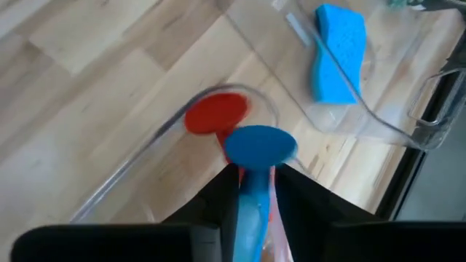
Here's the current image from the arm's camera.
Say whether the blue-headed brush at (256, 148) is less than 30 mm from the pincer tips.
yes
